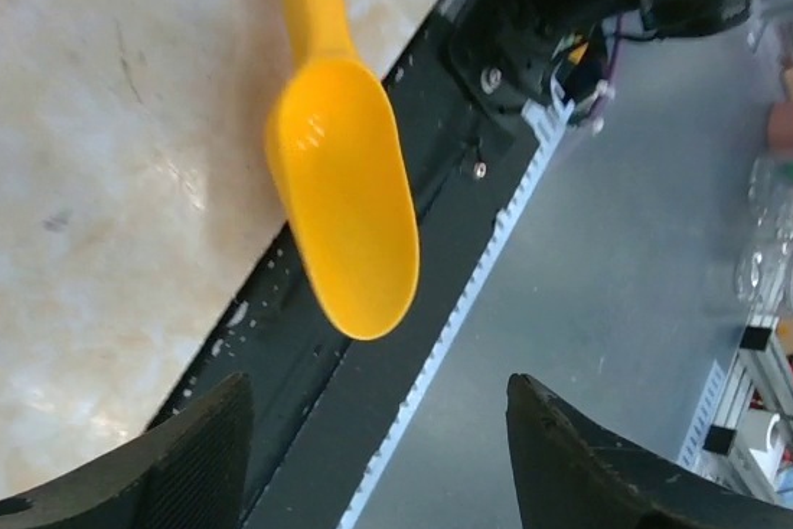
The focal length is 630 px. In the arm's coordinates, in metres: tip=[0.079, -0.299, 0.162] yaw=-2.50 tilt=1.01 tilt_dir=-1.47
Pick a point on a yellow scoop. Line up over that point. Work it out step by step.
Yellow scoop: pixel (330, 130)
Going straight down, the gripper lands at: (154, 337)
Offset right in the image ≈ 0.070 m
Offset up in the image ≈ 0.092 m
Image right, in the arm's axes = (cos(yaw), sin(yaw)) = (cos(-2.50), sin(-2.50)) = (-0.801, -0.598)
Image up, in the arm's axes = (-sin(yaw), cos(yaw)) = (0.598, -0.801)
Move = offset right × image right + offset up × image up = 0.070 × (-0.801, -0.598) + 0.092 × (0.598, -0.801) = (-0.001, -0.116) m
Target = tip + move = (0.079, -0.299) + (-0.001, -0.116) = (0.078, -0.415) m
Length of the move = √((-0.001)² + (-0.116)²) = 0.116 m
Lined up already (within 0.02 m)? 0.116 ≥ 0.02, so no
